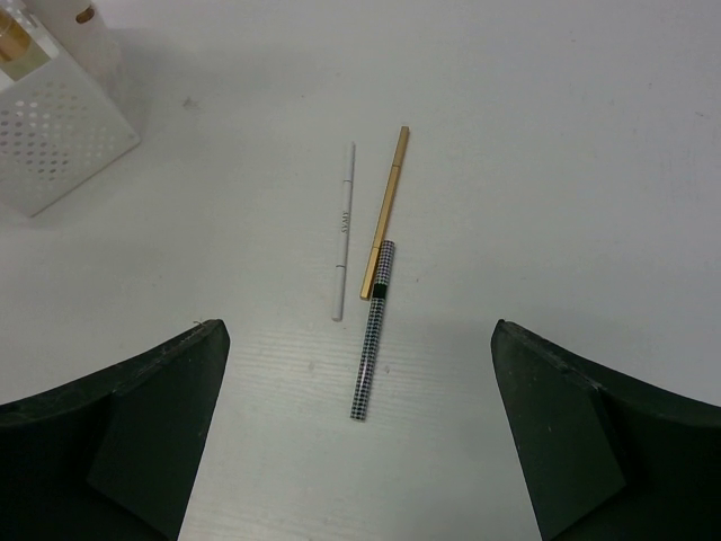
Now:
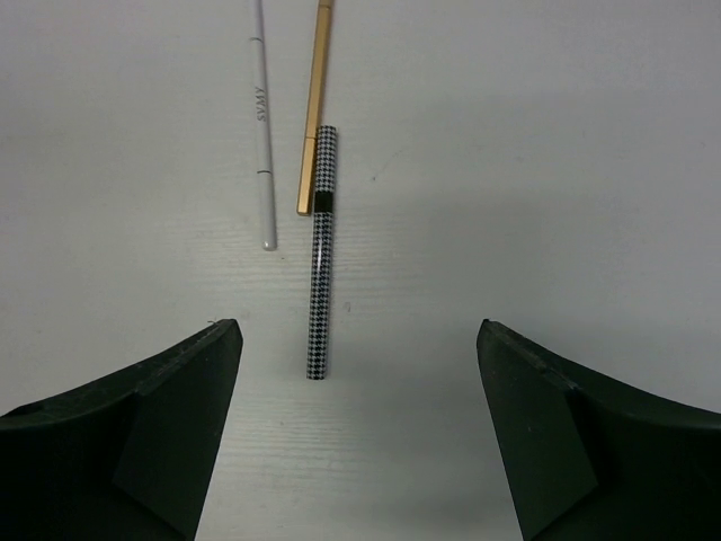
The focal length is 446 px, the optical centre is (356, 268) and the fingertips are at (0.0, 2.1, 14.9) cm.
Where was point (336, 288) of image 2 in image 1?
[380, 355]
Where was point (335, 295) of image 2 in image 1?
[378, 360]
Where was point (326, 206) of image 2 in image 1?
[381, 294]
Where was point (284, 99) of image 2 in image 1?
[360, 221]
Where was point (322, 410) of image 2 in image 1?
[359, 445]
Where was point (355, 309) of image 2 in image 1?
[392, 372]
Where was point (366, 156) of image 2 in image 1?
[414, 264]
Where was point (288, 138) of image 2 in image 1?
[360, 246]
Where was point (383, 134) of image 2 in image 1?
[427, 251]
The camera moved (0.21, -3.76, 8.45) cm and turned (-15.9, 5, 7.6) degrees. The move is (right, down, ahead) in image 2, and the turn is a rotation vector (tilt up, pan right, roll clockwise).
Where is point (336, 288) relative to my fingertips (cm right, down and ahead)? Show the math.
Match in image 1: (380, 355)
Lens distortion: small
Corrected for the turn = (380, 355) rotated by (15.9, -5, -7.6) degrees = (344, 229)
Parallax in y = 229 - 288 = -59 px
Pixels from centre = 229 - 268 = -39 px
Depth = (focal length * move down - pixels from centre * move ahead) / parallax = (446 * (-3.76) - (-39) * 8.45) / (-59) = (-1676.96 - (-329.55)) / (-59) = -1347.41 / (-59) = 22.8 cm
Right of the camera = (x - centre x) * depth / focal length = (336 - 356) * 22.8 / 446 = -1.0 cm
Down from the camera = (y - centre y) * depth / focal length = (288 - 268) * 22.8 / 446 = 1.0 cm
From the fingertips = (right, down, depth) - fingertips = (-1.0, 1.0, 22.8) - (0.0, 2.1, 14.9) = (-1.0, -1.1, 7.9) cm
Between the fingers? no
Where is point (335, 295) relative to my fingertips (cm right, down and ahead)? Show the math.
Match in image 1: (378, 360)
Lens distortion: small
Corrected for the turn = (378, 360) rotated by (15.9, -5, -7.6) degrees = (342, 234)
Parallax in y = 234 - 295 = -61 px
Pixels from centre = 234 - 268 = -34 px
Depth = (focal length * move down - pixels from centre * move ahead) / parallax = (446 * (-3.76) - (-34) * 8.45) / (-61) = (-1676.96 - (-287.3)) / (-61) = -1389.66 / (-61) = 22.8 cm
Right of the camera = (x - centre x) * depth / focal length = (335 - 356) * 22.8 / 446 = -1.1 cm
Down from the camera = (y - centre y) * depth / focal length = (295 - 268) * 22.8 / 446 = 1.4 cm
From the fingertips = (right, down, depth) - fingertips = (-1.1, 1.4, 22.8) - (0.0, 2.1, 14.9) = (-1.1, -0.7, 7.9) cm
Between the fingers? no
